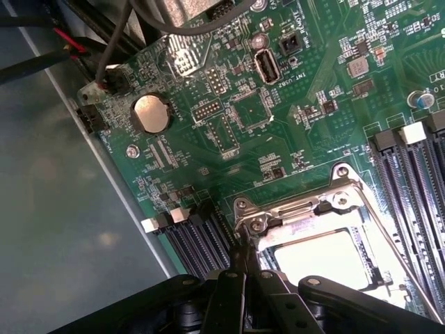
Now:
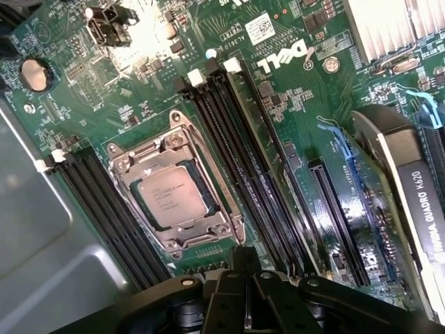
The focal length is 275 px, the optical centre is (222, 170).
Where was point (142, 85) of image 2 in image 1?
[300, 132]
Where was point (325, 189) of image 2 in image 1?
out of view
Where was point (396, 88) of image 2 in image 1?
out of view
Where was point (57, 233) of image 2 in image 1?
hidden
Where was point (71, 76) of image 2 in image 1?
[198, 116]
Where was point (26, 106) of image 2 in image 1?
[129, 149]
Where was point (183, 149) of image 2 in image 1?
[351, 212]
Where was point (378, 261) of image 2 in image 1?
out of view
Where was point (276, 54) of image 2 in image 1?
out of view
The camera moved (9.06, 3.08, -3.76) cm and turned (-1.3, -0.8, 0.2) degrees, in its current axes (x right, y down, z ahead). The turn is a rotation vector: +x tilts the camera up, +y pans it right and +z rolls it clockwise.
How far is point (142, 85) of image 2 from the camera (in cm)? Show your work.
Same point in image 1: (300, 132)
Lens distortion: small
With the camera's turn undone = (300, 132) rotated by (1.3, 0.8, -0.2) degrees = (304, 125)
Parallax in x = 304 - 142 = 162 px
Pixels from centre = 304 - 222 = 82 px
Depth = (focal length × move right - pixels from centre × move ahead) / parallax = (275 × 9.06 - 82 × (-3.76)) / 162 = (2491.5 - (-308.32)) / 162 = 2799.82 / 162 = 17.3 cm
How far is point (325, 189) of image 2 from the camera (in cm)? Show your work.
Same point in image 1: out of view, so can't triangulate
Depth by eye ≈ 15.9 cm
